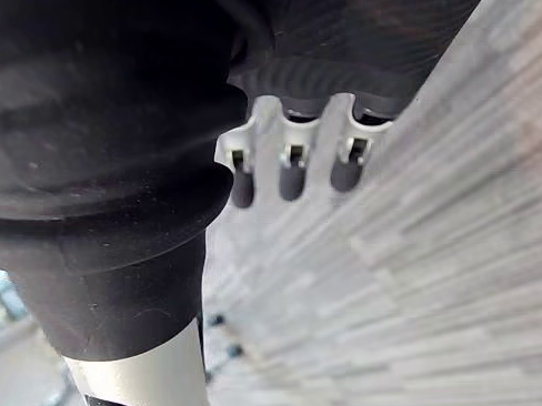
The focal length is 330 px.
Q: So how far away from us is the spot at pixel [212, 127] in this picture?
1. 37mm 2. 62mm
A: 2
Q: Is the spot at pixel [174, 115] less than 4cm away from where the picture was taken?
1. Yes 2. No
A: 2
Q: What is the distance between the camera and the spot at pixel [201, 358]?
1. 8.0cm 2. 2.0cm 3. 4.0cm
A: 1
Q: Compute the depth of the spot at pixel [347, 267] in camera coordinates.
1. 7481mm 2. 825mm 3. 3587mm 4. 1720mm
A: 2
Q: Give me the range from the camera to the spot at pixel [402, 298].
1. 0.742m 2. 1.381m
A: 1
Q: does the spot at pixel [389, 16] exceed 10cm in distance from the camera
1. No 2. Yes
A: 1
